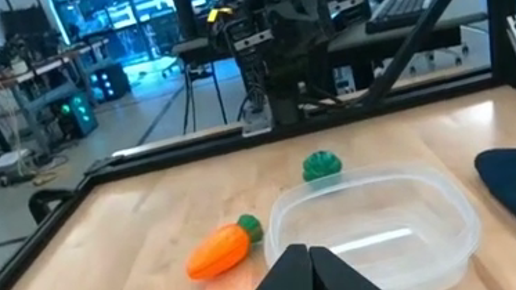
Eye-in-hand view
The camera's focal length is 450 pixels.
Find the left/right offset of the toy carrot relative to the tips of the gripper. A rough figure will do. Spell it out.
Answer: left: six centimetres
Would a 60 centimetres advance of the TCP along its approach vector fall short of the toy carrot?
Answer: no
